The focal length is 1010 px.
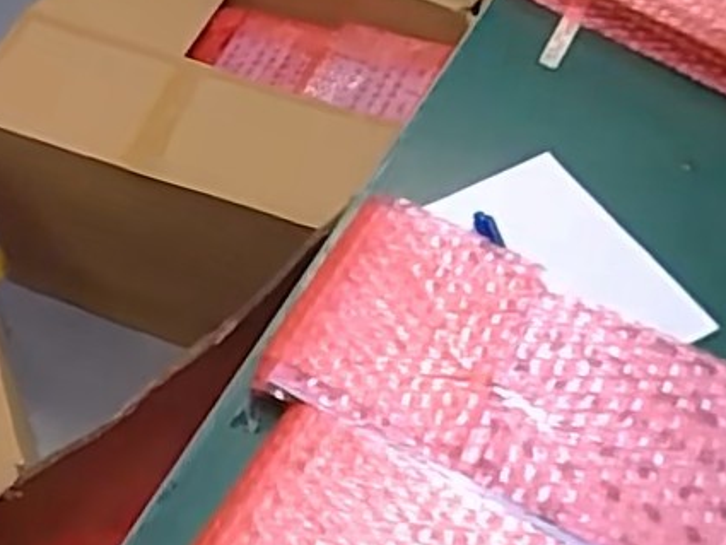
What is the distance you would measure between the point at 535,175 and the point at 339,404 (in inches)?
8.55

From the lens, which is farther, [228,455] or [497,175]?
[497,175]

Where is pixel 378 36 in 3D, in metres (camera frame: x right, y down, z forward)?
(0.014, -0.320, 1.358)

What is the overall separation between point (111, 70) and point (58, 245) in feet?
0.822

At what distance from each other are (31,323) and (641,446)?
1093mm

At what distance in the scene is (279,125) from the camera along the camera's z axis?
4.003 feet

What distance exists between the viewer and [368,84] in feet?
4.186

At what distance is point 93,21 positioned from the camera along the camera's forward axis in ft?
3.996

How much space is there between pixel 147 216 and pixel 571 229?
2.151ft

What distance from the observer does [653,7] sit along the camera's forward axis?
70.2cm

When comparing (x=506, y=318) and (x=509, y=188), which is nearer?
(x=506, y=318)

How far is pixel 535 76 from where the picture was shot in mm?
708

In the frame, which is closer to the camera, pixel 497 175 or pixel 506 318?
pixel 506 318

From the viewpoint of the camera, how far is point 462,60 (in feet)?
2.351

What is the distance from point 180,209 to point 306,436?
676 mm

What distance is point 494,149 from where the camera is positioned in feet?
2.179

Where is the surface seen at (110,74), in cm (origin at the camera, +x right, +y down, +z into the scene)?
(-32.5, -25.4, 123.7)

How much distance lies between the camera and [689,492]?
50.3cm

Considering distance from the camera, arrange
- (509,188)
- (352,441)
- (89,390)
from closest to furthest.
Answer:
(352,441), (509,188), (89,390)

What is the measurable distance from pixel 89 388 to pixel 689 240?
3.204 ft

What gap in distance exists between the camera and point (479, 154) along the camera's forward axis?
26.04 inches

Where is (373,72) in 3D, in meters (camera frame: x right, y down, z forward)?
(0.007, -0.255, 1.279)

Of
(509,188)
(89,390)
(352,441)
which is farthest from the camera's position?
(89,390)
